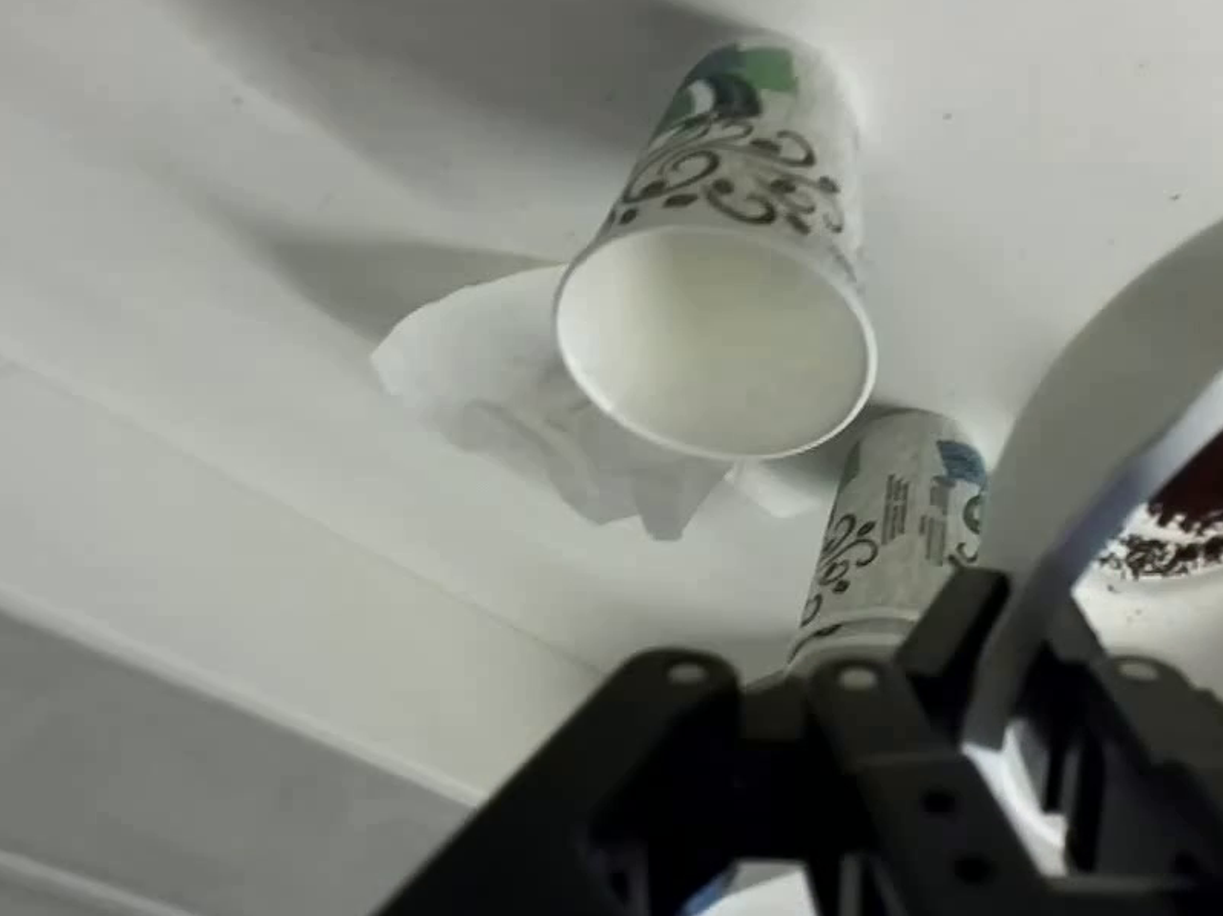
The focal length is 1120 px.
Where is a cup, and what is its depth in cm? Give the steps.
Position in the image: (713, 331)
Edge pixels: (691, 70), (726, 459)
Size in pixels = √((726 − 691)² + (459 − 70)²) = 391 px
Real size ≈ 12.4 cm
Depth = focal length × real size ÷ size in pixels = 1120 × 12.4 ÷ 391 = 35.5 cm
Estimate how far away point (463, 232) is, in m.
0.431
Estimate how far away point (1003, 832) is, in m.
0.092
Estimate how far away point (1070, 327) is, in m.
0.426
